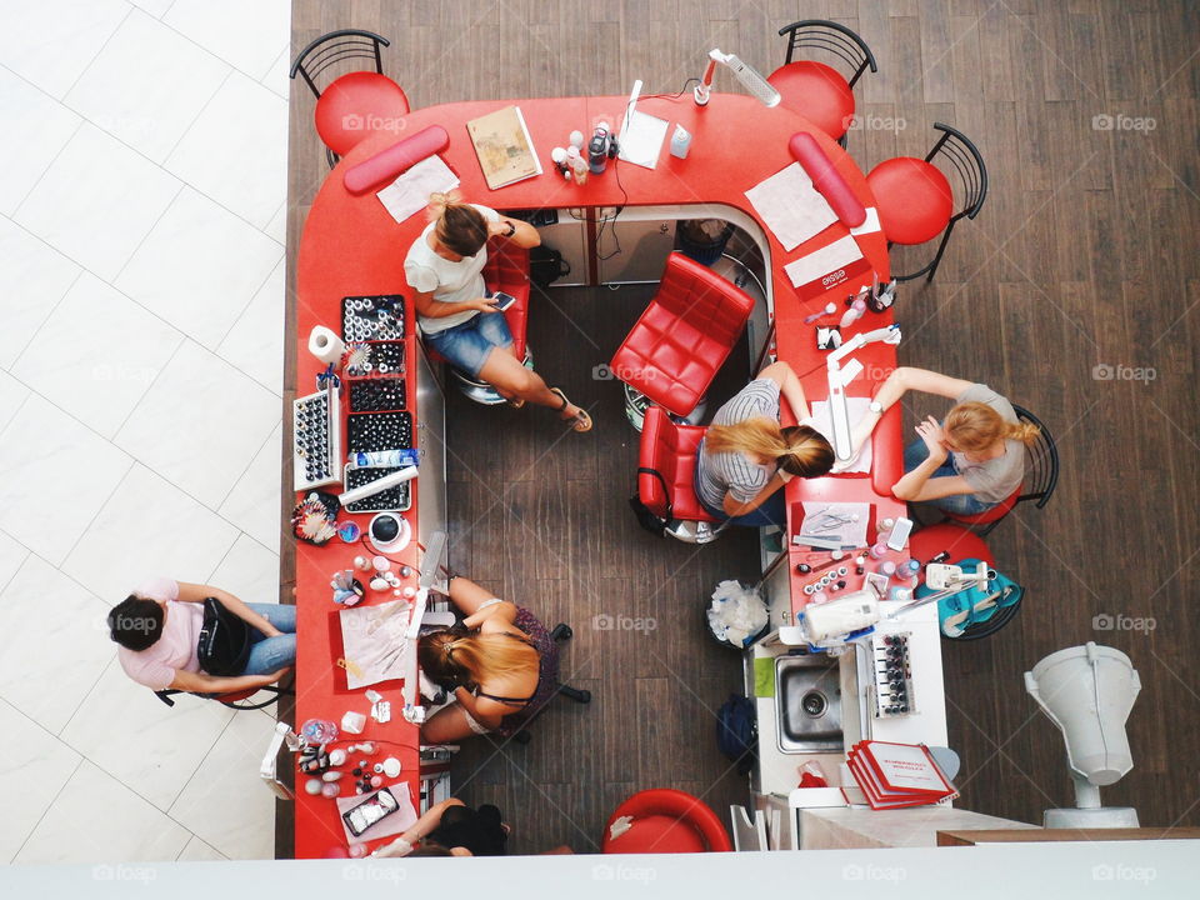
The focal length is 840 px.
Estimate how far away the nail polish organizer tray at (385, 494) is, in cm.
350.0
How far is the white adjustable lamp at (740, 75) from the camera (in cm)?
316.6
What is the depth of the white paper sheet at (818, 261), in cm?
364.8
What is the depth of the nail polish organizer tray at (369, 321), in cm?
362.9
